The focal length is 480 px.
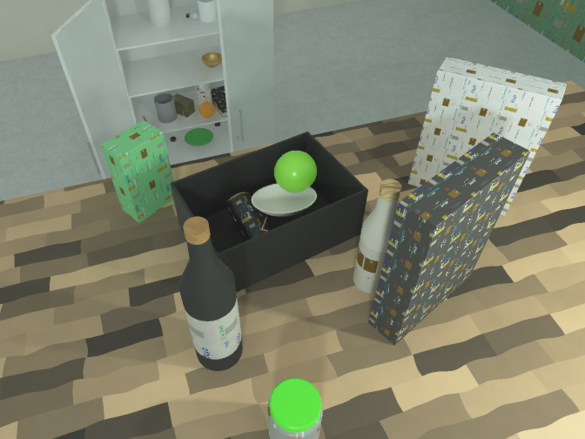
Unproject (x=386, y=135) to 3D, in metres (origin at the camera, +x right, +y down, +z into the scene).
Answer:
(0.223, -0.201, 1.175)

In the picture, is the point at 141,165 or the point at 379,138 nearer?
the point at 141,165

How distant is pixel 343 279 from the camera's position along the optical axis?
885 millimetres

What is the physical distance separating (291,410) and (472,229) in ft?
1.173

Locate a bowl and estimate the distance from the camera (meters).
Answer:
(282, 200), 0.941 meters

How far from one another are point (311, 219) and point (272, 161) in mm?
200

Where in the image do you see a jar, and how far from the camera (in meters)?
(294, 410), 0.614 meters

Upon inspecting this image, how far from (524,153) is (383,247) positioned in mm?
237

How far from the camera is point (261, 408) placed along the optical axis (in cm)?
72.0

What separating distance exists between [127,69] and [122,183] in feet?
4.282

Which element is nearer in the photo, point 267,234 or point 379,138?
point 267,234

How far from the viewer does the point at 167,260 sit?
0.905 metres

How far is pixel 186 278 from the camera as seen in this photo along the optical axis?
616mm

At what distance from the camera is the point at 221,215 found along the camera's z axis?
983 mm

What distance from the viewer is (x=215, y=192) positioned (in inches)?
37.41

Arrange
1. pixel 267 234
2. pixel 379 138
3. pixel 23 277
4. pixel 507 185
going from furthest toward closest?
pixel 379 138 > pixel 23 277 > pixel 267 234 > pixel 507 185

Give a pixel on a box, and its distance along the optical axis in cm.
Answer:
(139,170), 89.6 cm

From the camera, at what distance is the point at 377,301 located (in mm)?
769

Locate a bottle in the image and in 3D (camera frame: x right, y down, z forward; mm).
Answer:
[376, 237], at (130, 28, 763)

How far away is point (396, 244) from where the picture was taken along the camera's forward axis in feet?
2.165

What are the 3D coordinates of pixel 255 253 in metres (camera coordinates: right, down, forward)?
(-0.063, 0.058, 0.814)
